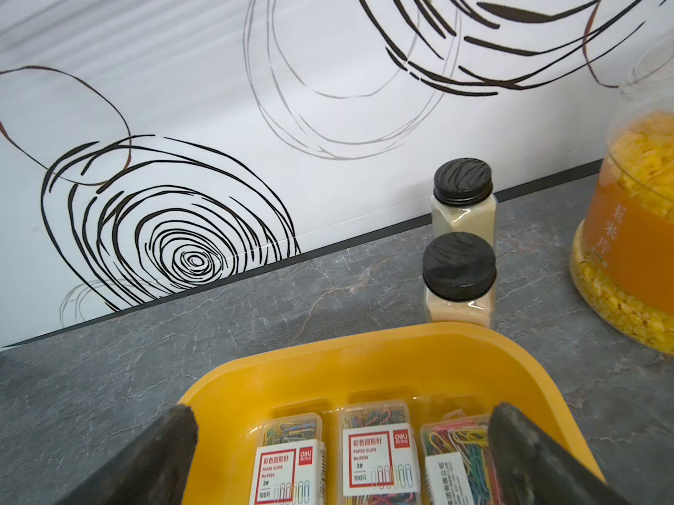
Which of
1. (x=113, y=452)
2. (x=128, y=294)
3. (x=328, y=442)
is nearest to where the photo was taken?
(x=328, y=442)

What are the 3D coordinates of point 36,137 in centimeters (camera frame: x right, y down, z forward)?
(-30.9, -11.1, 31.3)

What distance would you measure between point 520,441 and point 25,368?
0.588m

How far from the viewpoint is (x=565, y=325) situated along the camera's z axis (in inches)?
9.35

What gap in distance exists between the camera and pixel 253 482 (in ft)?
0.688

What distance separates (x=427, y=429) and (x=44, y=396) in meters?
0.451

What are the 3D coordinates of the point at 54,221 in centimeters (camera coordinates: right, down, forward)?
(-35.1, -3.6, 37.8)

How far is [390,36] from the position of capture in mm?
270

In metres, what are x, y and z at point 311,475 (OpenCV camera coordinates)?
(-0.016, 0.137, 0.200)

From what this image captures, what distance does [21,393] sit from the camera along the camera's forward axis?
1.273ft

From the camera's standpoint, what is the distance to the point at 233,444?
242mm

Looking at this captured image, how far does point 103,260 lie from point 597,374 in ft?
1.815

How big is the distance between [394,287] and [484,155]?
7.20 inches

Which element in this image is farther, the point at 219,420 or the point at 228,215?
the point at 228,215

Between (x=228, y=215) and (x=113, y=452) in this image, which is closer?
(x=113, y=452)

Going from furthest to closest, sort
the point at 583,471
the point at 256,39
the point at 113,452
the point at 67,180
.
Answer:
the point at 67,180
the point at 113,452
the point at 256,39
the point at 583,471

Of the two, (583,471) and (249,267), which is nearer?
(583,471)

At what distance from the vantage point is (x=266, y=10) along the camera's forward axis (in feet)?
0.832

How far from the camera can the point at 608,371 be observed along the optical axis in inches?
8.29

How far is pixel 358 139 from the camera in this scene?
1.086 feet

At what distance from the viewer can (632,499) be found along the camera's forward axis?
0.170 meters

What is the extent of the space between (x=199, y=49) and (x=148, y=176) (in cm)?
14.9

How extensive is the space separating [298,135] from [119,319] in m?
0.343
